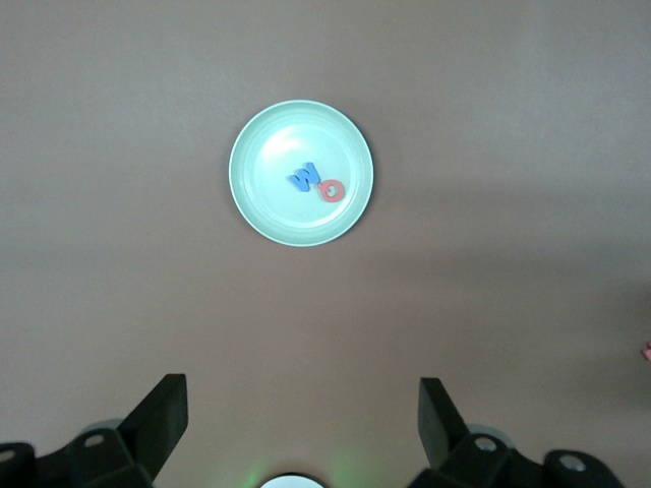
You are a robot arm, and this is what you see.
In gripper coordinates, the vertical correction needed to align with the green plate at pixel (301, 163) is 0.147 m up.
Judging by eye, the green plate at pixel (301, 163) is 0.558 m from the camera.
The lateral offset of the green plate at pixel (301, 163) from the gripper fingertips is 0.029 m to the left.
